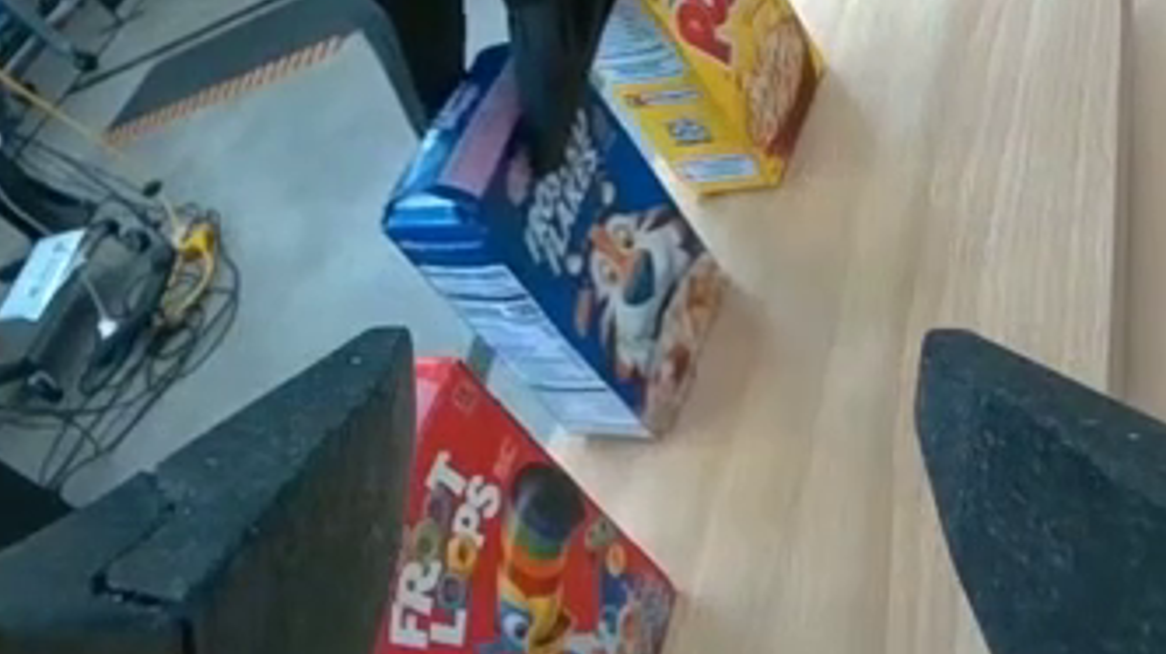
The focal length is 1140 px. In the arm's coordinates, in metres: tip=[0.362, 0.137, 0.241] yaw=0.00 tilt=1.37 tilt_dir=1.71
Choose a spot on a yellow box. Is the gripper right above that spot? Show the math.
Yellow box: pixel (709, 57)
Spot straight below the gripper: below the picture
Gap right in the picture ≈ -0.031 m
Gap up in the picture ≈ 0.287 m
Picture right, in the arm's axes = (cos(yaw), sin(yaw)) = (cos(0.00), sin(0.00)) = (1.000, 0.000)
Picture up, in the arm's axes = (-sin(yaw), cos(yaw)) = (0.000, 1.000)
Move = gap right × picture right + gap up × picture up = -0.031 × (1.000, 0.000) + 0.287 × (0.000, 1.000) = (-0.031, 0.287) m
Target = tip + move = (0.362, 0.137) + (-0.031, 0.287) = (0.331, 0.424) m
Distance to move = √((-0.031)² + 0.287²) = 0.289 m
Lined up (within 0.02 m)? 0.289 ≥ 0.02, so no
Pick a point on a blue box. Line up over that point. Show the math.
Blue box: pixel (561, 253)
Spot straight below the gripper: below the picture
Gap right in the picture ≈ -0.089 m
Gap up in the picture ≈ 0.202 m
Picture right, in the arm's axes = (cos(yaw), sin(yaw)) = (cos(0.00), sin(0.00)) = (1.000, 0.000)
Picture up, in the arm's axes = (-sin(yaw), cos(yaw)) = (0.000, 1.000)
Move = gap right × picture right + gap up × picture up = -0.089 × (1.000, 0.000) + 0.202 × (0.000, 1.000) = (-0.089, 0.202) m
Target = tip + move = (0.362, 0.137) + (-0.089, 0.202) = (0.273, 0.339) m
Distance to move = √((-0.089)² + 0.202²) = 0.221 m
Lined up already (within 0.02 m)? 0.221 ≥ 0.02, so no
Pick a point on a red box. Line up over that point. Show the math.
Red box: pixel (530, 610)
Spot straight below the gripper: below the picture
Gap right in the picture ≈ -0.114 m
Gap up in the picture ≈ 0.097 m
Picture right, in the arm's axes = (cos(yaw), sin(yaw)) = (cos(0.00), sin(0.00)) = (1.000, 0.000)
Picture up, in the arm's axes = (-sin(yaw), cos(yaw)) = (0.000, 1.000)
Move = gap right × picture right + gap up × picture up = -0.114 × (1.000, 0.000) + 0.097 × (0.000, 1.000) = (-0.114, 0.097) m
Target = tip + move = (0.362, 0.137) + (-0.114, 0.097) = (0.248, 0.234) m
Distance to move = √((-0.114)² + 0.097²) = 0.150 m
Lined up already (within 0.02 m)? 0.150 ≥ 0.02, so no
